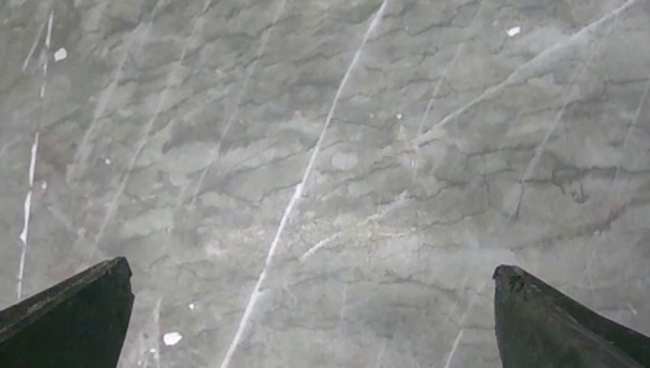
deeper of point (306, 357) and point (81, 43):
Point (81, 43)
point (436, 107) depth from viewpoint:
223 millimeters
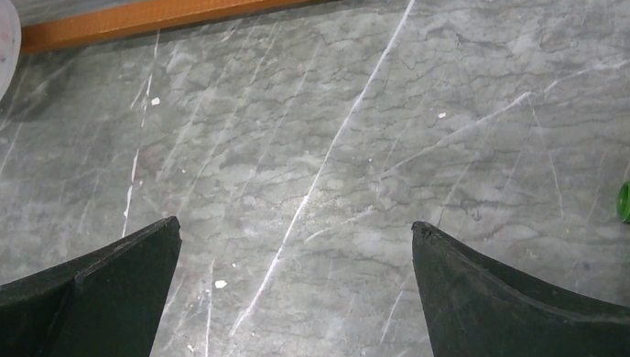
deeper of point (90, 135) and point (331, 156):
Point (90, 135)
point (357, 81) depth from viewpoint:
248 millimeters
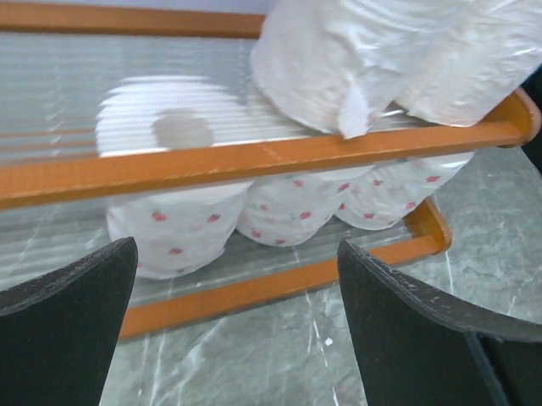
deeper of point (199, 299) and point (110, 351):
Point (199, 299)
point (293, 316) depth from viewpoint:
334 millimeters
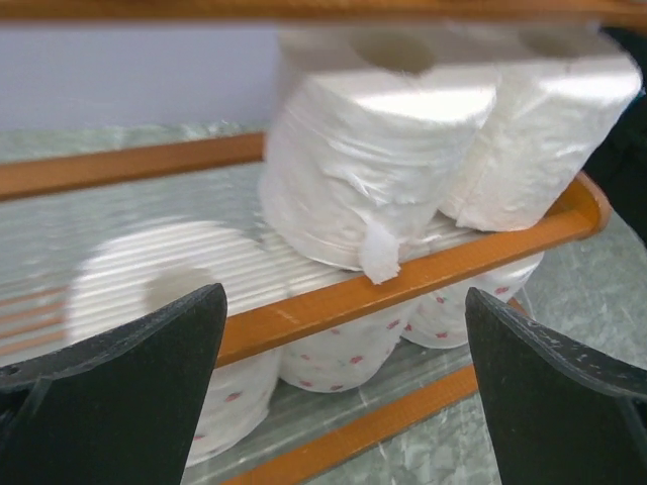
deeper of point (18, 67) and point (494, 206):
Point (18, 67)
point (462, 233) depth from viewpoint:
272 millimeters
